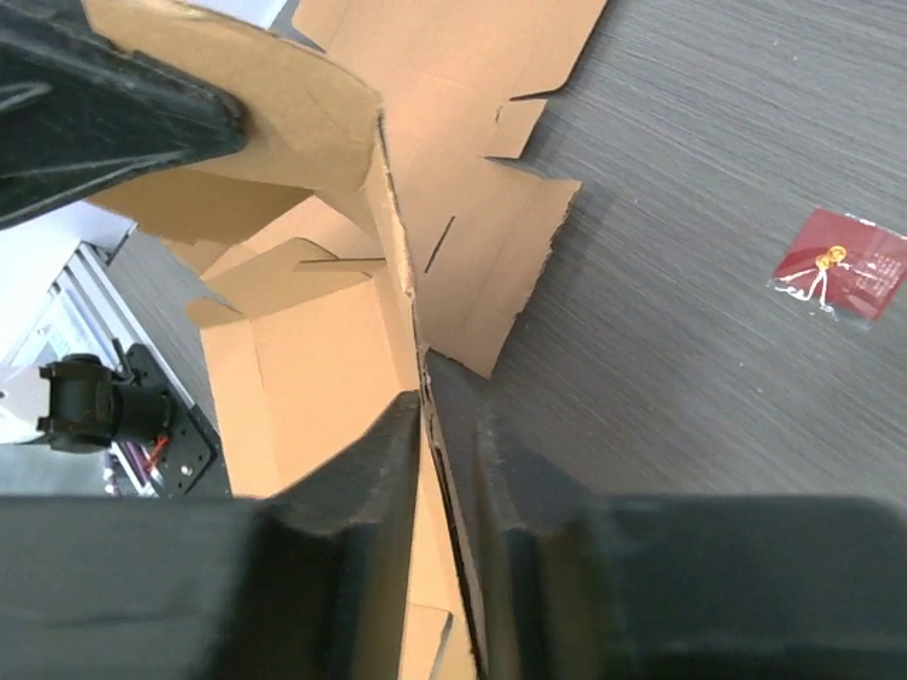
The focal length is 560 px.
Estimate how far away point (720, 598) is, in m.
0.03
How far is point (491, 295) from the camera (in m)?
0.48
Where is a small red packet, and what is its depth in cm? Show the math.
Pixel: (845, 262)
Opposite edges: (824, 309), (863, 221)
Apparent size = sqrt((863 - 824)^2 + (309 - 221)^2) = 96 px
Physical size: about 6.6 cm
Distance = focal length * physical size / apparent size = 560 * 6.6 / 96 = 38.5 cm
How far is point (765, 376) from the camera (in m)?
0.39
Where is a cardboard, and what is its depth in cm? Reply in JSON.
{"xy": [464, 71], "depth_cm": 54.1}
